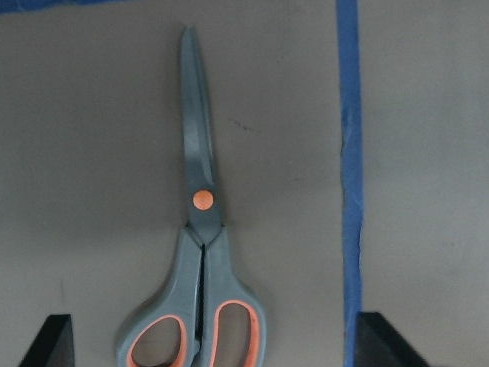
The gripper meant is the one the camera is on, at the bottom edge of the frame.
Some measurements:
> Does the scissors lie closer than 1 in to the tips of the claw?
no
